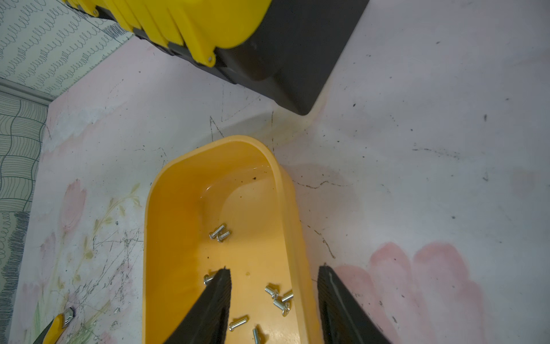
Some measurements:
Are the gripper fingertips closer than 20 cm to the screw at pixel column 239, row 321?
yes
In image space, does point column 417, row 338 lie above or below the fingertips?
below
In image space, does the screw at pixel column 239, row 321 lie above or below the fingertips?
below
